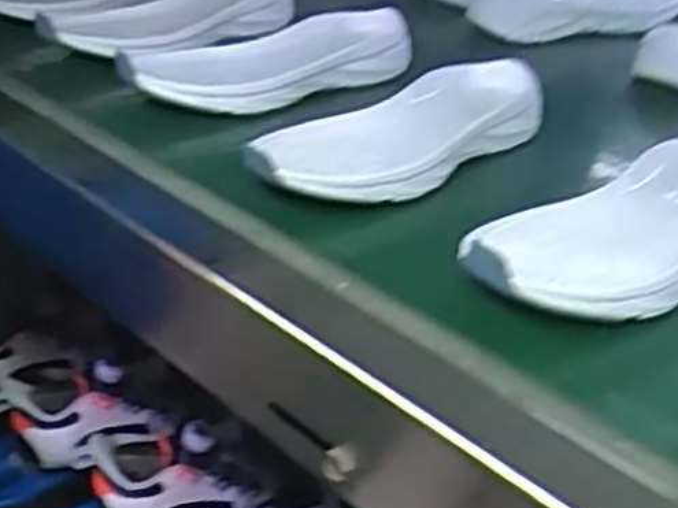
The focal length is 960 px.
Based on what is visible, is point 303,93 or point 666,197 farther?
point 303,93

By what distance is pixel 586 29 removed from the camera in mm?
828

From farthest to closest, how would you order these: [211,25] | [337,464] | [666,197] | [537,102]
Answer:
[211,25]
[537,102]
[666,197]
[337,464]

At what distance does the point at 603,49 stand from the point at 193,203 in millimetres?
406

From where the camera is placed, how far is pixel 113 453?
2.768 feet

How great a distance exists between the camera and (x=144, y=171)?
1.915ft

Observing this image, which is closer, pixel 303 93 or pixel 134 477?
pixel 303 93

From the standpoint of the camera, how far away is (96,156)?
23.78 inches

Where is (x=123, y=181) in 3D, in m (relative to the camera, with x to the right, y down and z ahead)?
(-0.127, -0.043, 0.576)

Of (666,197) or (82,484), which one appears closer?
(666,197)

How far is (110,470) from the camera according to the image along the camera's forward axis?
2.738 feet

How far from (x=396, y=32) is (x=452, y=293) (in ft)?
0.947

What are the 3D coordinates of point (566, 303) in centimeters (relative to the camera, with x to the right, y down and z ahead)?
(10.5, 2.3, 44.2)

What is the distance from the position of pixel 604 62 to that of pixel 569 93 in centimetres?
4.3

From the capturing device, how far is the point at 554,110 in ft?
2.517

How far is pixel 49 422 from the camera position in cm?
89.7

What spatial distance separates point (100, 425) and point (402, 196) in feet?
1.551

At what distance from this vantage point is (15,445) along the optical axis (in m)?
0.935

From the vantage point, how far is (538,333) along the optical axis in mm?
452

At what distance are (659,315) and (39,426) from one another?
627 millimetres

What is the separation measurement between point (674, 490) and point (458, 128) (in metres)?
0.279

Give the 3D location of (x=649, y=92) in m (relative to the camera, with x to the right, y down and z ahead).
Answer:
(0.242, -0.126, 0.744)

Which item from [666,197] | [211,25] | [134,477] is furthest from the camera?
[134,477]
